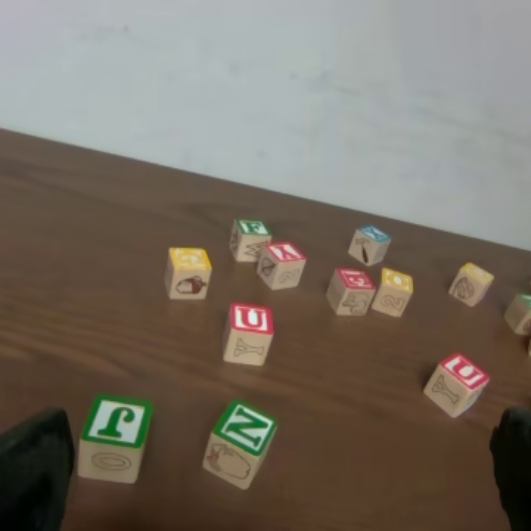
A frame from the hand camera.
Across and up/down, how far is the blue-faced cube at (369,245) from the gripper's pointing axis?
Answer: It's 9.4 centimetres to the right and 13.0 centimetres down in the gripper's frame.
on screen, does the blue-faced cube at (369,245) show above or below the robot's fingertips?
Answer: The blue-faced cube at (369,245) appears above the robot's fingertips in the picture.
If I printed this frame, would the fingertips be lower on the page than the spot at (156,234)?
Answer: Yes.
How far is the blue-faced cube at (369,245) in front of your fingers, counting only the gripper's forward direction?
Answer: I'd say 39.3 centimetres.
